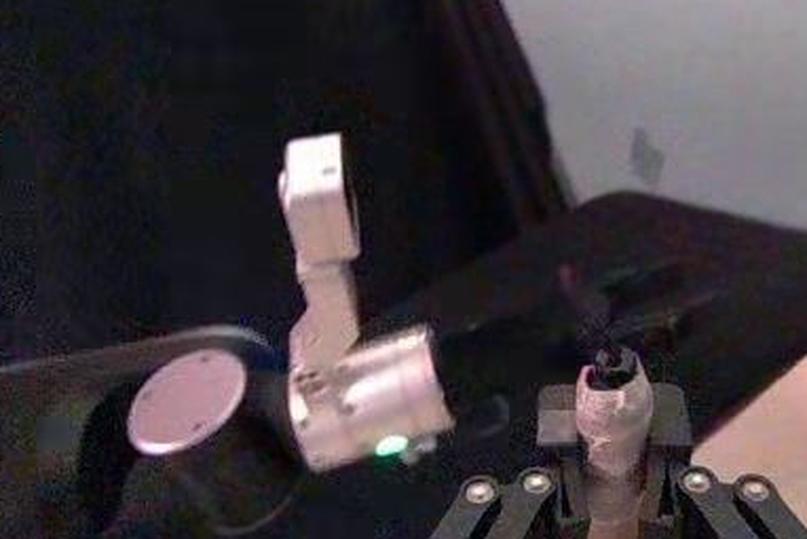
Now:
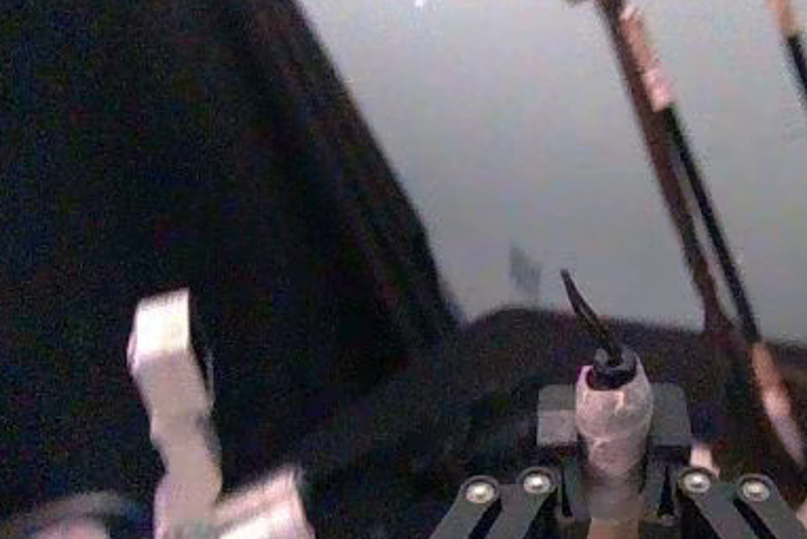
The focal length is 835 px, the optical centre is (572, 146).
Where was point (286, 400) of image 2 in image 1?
[395, 258]
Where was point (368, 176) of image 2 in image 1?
[492, 45]
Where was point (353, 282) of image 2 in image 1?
[468, 150]
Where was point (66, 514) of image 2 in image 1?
[207, 342]
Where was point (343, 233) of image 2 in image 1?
[462, 100]
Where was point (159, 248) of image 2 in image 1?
[284, 96]
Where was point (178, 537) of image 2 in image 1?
[312, 378]
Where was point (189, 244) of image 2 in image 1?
[313, 95]
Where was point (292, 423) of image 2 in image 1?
[399, 281]
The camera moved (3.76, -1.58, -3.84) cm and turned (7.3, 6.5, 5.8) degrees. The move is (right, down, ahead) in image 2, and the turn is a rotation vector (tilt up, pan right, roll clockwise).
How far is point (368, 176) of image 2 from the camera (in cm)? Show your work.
In image 1: (492, 45)
Lens distortion: small
With the camera's turn undone = (492, 45) rotated by (-7.3, -6.5, -5.8) degrees = (391, 164)
Disparity in x = 391 - 368 = 23 px
Pixels from centre = 391 - 572 = -181 px
Depth = (focal length × move right - pixels from centre × move ahead) / disparity = (835 × 3.76 - (-181) × (-3.84)) / 23 = (3139.6 - 695.04) / 23 = 2444.56 / 23 = 106.3 cm
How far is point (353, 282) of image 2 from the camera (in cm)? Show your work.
In image 1: (468, 150)
Lens distortion: small
With the camera's turn undone = (468, 150) rotated by (-7.3, -6.5, -5.8) degrees = (375, 274)
Disparity in x = 375 - 353 = 22 px
Pixels from centre = 375 - 572 = -197 px
Depth = (focal length × move right - pixels from centre × move ahead) / disparity = (835 × 3.76 - (-197) × (-3.84)) / 22 = (3139.6 - 756.48) / 22 = 2383.12 / 22 = 108.3 cm
